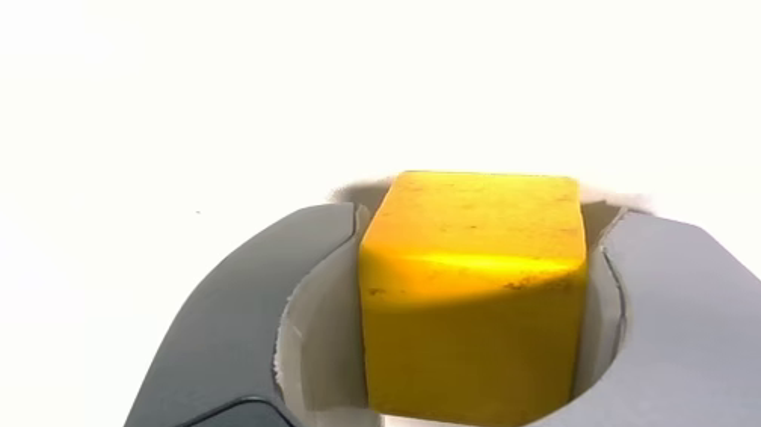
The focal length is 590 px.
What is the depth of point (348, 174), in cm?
14.4
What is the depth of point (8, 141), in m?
0.17
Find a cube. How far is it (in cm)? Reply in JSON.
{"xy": [473, 296], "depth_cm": 10.1}
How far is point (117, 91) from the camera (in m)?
0.15
